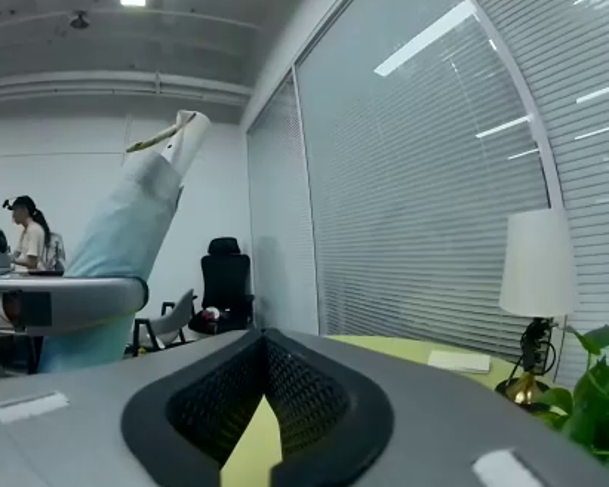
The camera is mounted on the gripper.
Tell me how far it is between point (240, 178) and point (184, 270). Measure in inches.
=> 47.2
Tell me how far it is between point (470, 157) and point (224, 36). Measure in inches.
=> 103.8
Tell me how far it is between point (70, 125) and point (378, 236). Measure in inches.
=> 122.3
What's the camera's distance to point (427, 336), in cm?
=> 76.6
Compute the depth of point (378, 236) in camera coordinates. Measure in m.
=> 0.942
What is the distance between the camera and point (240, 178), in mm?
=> 2410
